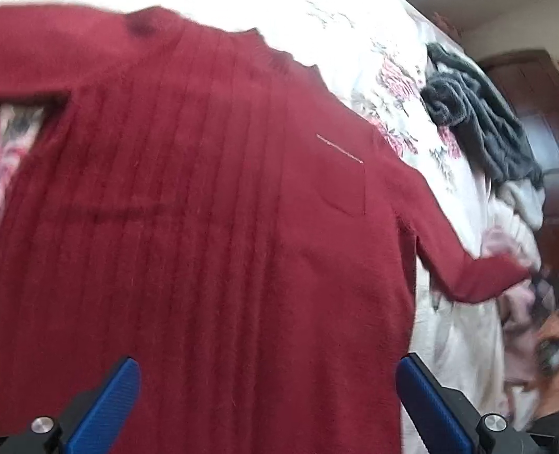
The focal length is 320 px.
| camera-to-dark grey garment distance | 0.75m. |
| depth of the surface at (70, 144) | 0.21m. |
| the dark red ribbed sweater @ (185, 244) distance from lens | 0.25m. |
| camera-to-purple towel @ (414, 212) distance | Can't see any purple towel. |
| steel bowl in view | 0. |
| the surface at (153, 237) range from camera | 0.23m. |
